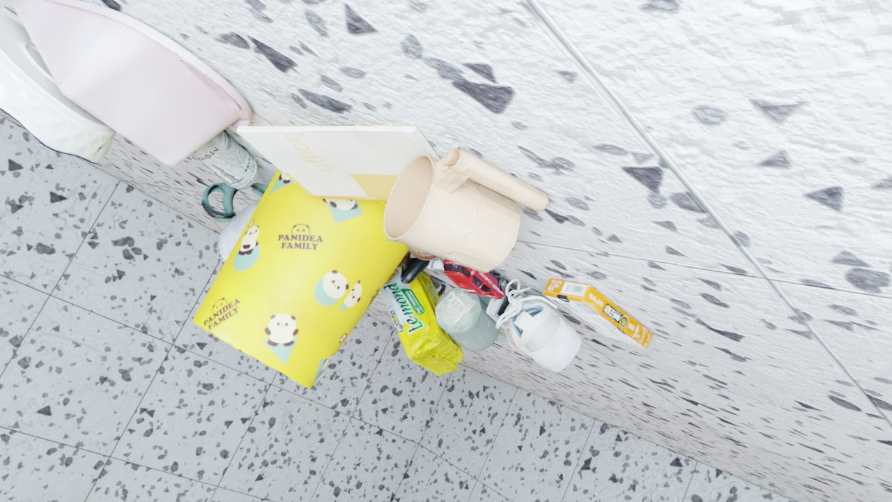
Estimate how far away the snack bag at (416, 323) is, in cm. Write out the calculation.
Endpoints: (399, 272), (442, 374)
Actual size ≈ 19.6 cm
Apparent size = √((442 - 399)² + (374 - 272)²) = 111 px
Focal length ≈ 640 px
Depth = focal length × actual size / apparent size = 640 × 19.6 / 111 = 113.0 cm
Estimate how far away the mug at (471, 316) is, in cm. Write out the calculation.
Endpoints: (441, 295), (493, 343)
Actual size ≈ 11.8 cm
Apparent size = √((493 - 441)² + (343 - 295)²) = 71 px
Depth = focal length × actual size / apparent size = 640 × 11.8 / 71 = 106.4 cm
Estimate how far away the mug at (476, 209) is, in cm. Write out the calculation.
Endpoints: (396, 178), (516, 243)
Actual size ≈ 12.5 cm
Apparent size = √((516 - 396)² + (243 - 178)²) = 136 px
Depth = focal length × actual size / apparent size = 640 × 12.5 / 136 = 58.8 cm
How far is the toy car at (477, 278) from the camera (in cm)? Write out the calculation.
Endpoints: (444, 272), (503, 289)
Actual size ≈ 9.0 cm
Apparent size = √((503 - 444)² + (289 - 272)²) = 61 px
Depth = focal length × actual size / apparent size = 640 × 9.0 / 61 = 94.4 cm
